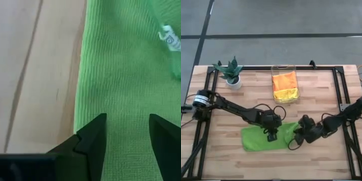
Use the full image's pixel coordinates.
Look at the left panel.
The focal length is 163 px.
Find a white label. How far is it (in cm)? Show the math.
Pixel: (172, 41)
Edges: (160, 25), (178, 51)
Size in the image = sqrt((178 - 160)**2 + (51 - 25)**2) = 32 px
Actual size ~ 2.5 cm
Distance = focal length * actual size / size in the image = 163 * 2.5 / 32 = 12.7 cm
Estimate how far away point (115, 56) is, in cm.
12.4
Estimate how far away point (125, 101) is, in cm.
12.0
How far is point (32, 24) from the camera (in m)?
0.130
